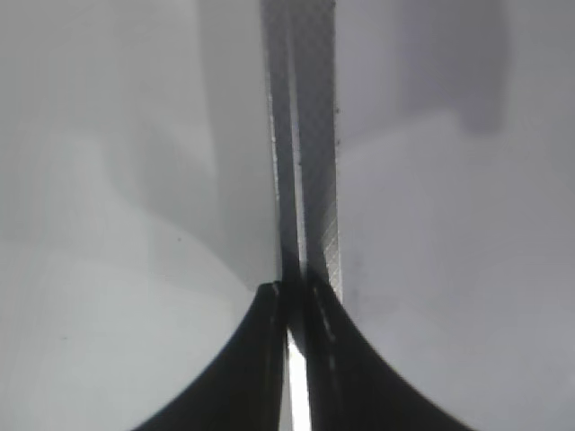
Tell me if the surface at (156, 142) is beyond 70 millimeters from the camera.
Options: No | Yes
Yes
Estimate how far the surface at (555, 372) lies from the grey frame rail at (305, 135) in the physical scene.
Options: 109 millimeters | 50 millimeters
109 millimeters
Depth order question: does the surface at (555, 372) come after the surface at (319, 147) going away from the camera?
Options: No | Yes
Yes
How far away does the grey frame rail at (305, 135) sit from the point where this was shot?
Options: 111 millimeters | 297 millimeters | 68 millimeters | 182 millimeters
111 millimeters
How far apart, point to point, are the surface at (156, 142) and the surface at (296, 317)?
Options: 61 millimeters | 43 millimeters | 87 millimeters
61 millimeters
distance from the surface at (319, 147) to the surface at (505, 29)?
Options: 108 millimeters | 53 millimeters | 221 millimeters | 452 millimeters
53 millimeters
Please tell me the depth of the surface at (505, 29) as seen from the camera.
Options: 108 millimeters | 52 millimeters | 225 millimeters | 468 millimeters
108 millimeters
how far away is the surface at (372, 135) from the camera in this shot
Options: 184 millimeters | 114 millimeters
114 millimeters
